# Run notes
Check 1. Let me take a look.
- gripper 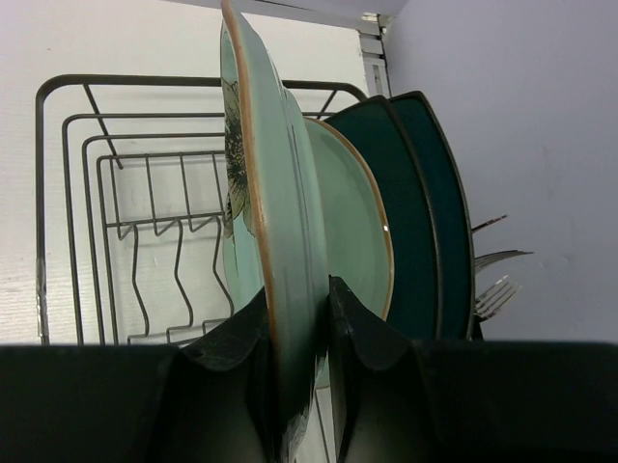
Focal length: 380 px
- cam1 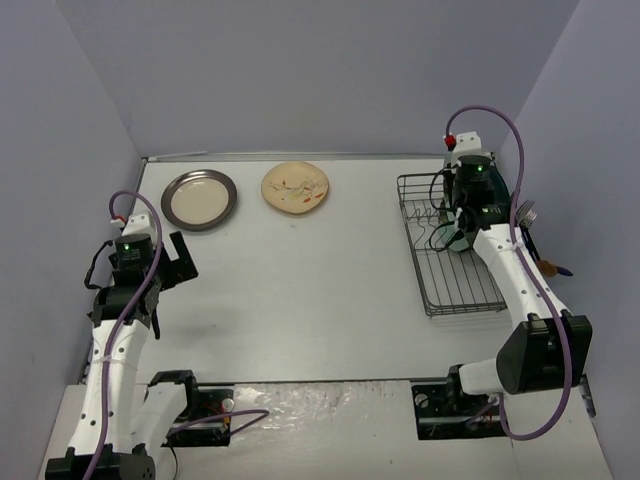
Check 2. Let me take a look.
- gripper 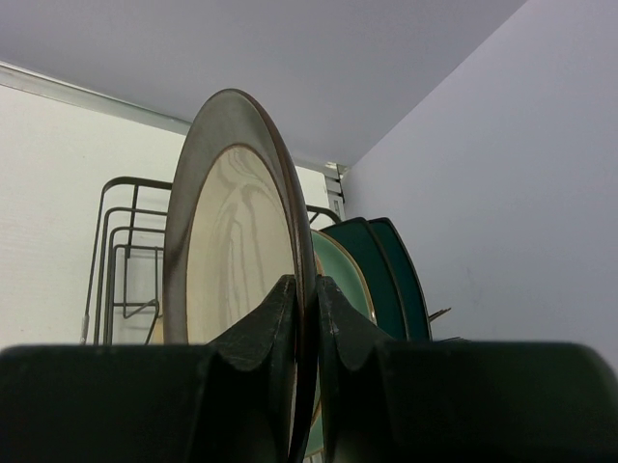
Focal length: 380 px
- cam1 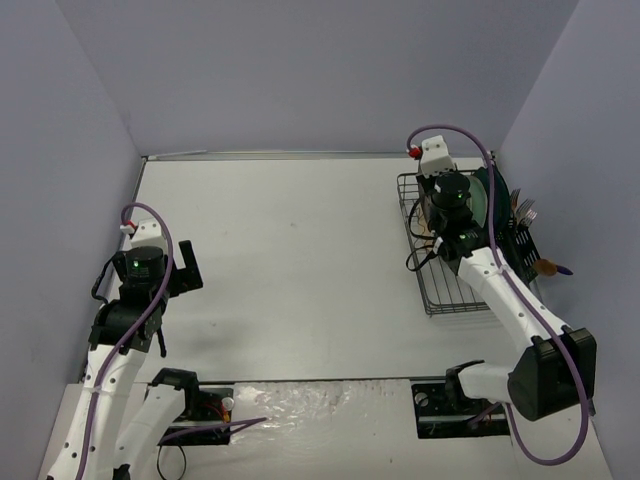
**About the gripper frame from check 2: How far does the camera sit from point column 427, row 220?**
Point column 427, row 220 sits about 520 millimeters away.

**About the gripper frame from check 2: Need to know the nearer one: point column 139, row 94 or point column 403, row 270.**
Point column 403, row 270, I think.

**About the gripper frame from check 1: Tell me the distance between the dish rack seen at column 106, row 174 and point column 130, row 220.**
Best guess: 48 millimeters.

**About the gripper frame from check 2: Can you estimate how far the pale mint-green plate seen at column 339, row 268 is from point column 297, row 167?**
The distance is about 328 millimeters.

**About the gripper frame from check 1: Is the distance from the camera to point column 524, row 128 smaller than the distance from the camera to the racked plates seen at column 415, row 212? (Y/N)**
N.

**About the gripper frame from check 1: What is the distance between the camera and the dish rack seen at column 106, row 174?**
I'd estimate 346 millimeters.

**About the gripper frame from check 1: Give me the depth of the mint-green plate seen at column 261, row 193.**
96 millimeters from the camera.

